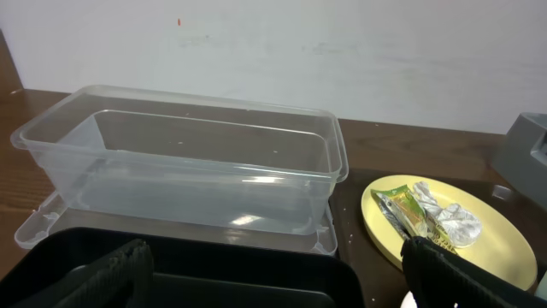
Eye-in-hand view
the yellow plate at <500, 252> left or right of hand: Right
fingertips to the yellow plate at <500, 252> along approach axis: 16.4 centimeters
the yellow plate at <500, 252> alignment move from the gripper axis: Right: 25.9 centimeters, down: 16.8 centimeters
